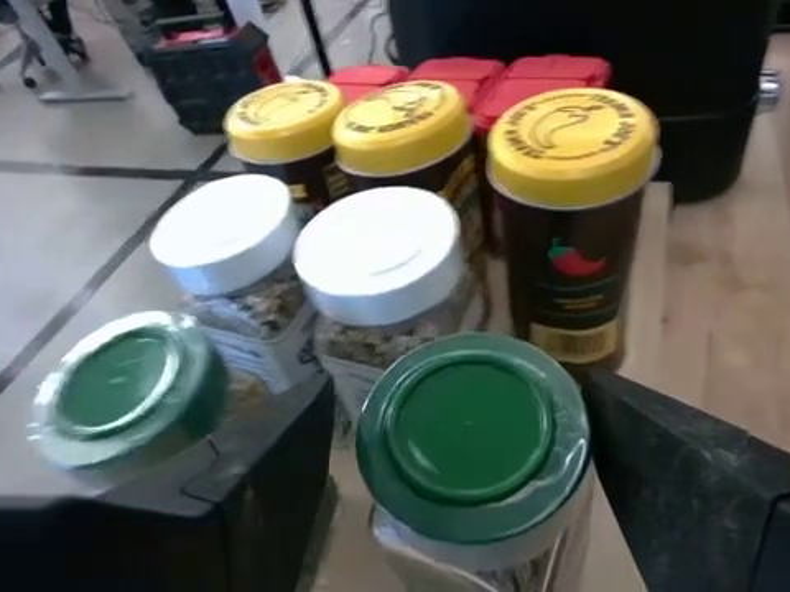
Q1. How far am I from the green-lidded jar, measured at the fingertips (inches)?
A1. 0.7 inches

